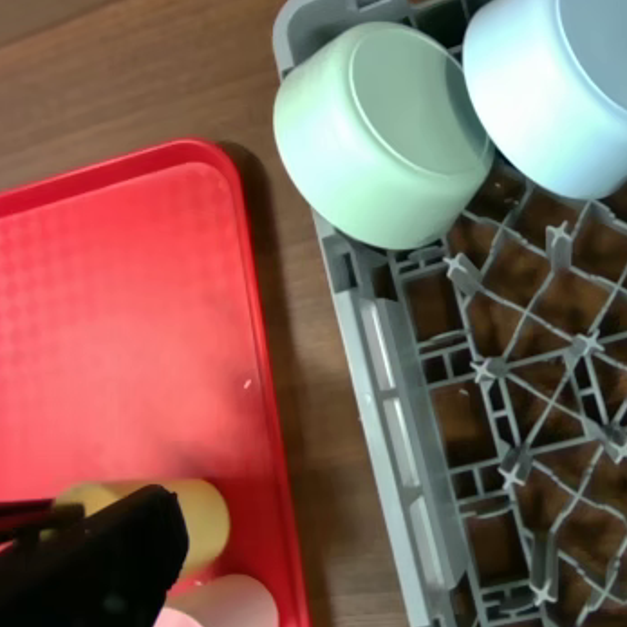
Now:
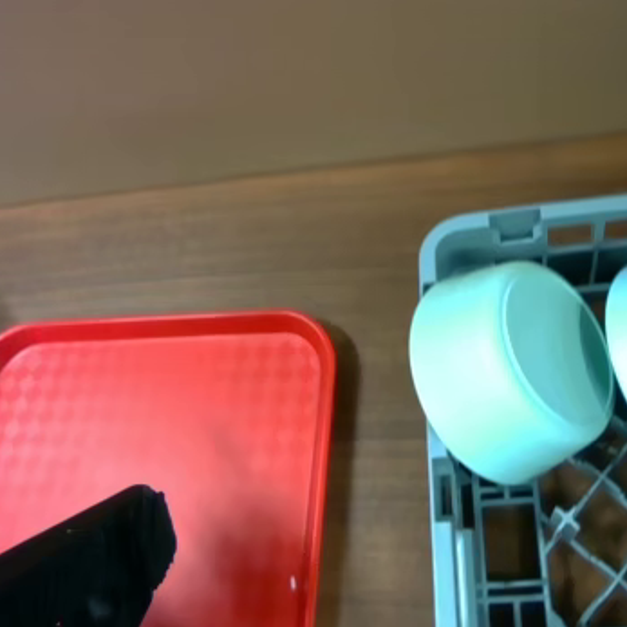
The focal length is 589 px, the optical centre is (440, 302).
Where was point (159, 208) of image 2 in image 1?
[24, 63]
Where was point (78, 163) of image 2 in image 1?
out of view
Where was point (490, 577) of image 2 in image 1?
[420, 338]
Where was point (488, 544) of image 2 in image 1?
[415, 312]
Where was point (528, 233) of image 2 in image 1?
out of view
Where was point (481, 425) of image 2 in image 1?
[357, 197]
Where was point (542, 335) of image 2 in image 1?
[402, 95]
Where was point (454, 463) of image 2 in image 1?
[349, 241]
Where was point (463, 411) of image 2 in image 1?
[336, 187]
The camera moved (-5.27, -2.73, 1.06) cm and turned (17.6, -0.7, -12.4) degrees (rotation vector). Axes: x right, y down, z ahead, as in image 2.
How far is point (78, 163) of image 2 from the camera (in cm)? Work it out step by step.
Match in image 1: out of view, so can't triangulate
Estimated depth: about 49.0 cm
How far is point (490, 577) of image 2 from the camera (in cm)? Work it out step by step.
Match in image 1: (420, 338)
Lens distortion: small
With the camera's turn undone = (420, 338) rotated by (-17.6, 0.7, 12.4) degrees = (398, 523)
Parallax in x = 398 - 490 = -92 px
Pixels from centre = 398 - 440 = -42 px
Depth = (focal length * move right - pixels from centre * move ahead) / parallax = (589 * (-5.27) - (-42) * 1.06) / (-92) = (-3104.03 - (-44.52)) / (-92) = -3059.51 / (-92) = 33.3 cm
